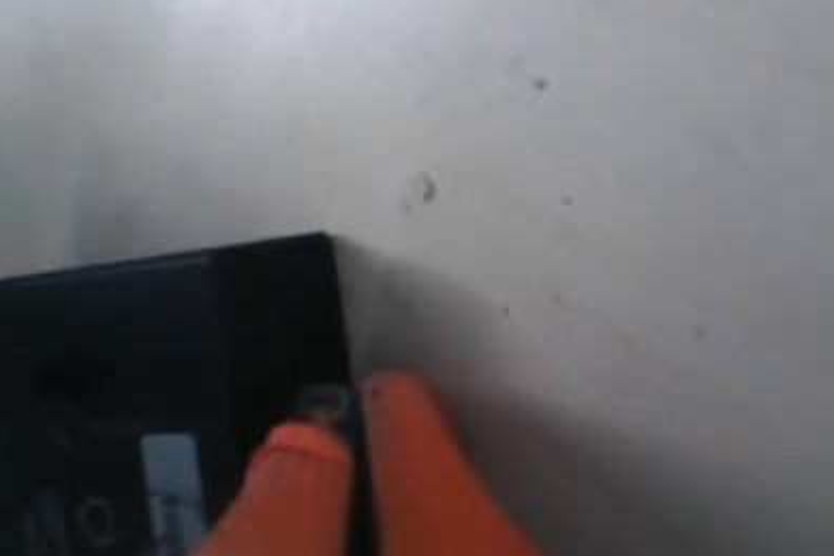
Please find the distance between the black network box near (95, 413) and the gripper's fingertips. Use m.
0.033 m
